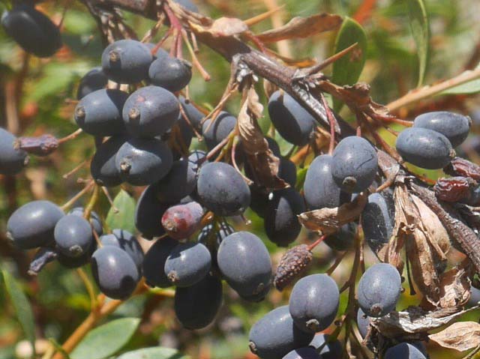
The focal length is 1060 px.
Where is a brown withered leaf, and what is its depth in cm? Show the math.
Pixel: (427, 249)
Opposite edges: (418, 197), (432, 303)
Span in pixels = √((432 − 418)² + (303 − 197)²) = 107 px
Real span ≈ 1.4 cm
Distance = focal length × real span ÷ span in pixels = 1060 × 1.4 ÷ 107 = 13.9 cm
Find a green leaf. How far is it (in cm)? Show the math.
Pixel: (351, 58)
Opposite edges: (338, 110), (354, 20)
Span in pixels = √((354 − 338)² + (110 − 20)²) = 91 px
Real span ≈ 1.5 cm
Distance = focal length × real span ÷ span in pixels = 1060 × 1.5 ÷ 91 = 17.5 cm
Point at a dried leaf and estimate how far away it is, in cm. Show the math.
Pixel: (415, 321)
Opposite edges: (374, 327), (478, 307)
Span in pixels = √((478 − 374)² + (327 − 307)²) = 106 px
Real span ≈ 1.3 cm
Distance = focal length × real span ÷ span in pixels = 1060 × 1.3 ÷ 106 = 13.0 cm
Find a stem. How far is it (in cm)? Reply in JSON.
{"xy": [91, 202], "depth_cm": 16.4}
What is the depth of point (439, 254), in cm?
13.6
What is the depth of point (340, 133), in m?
0.146
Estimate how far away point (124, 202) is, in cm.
18.5
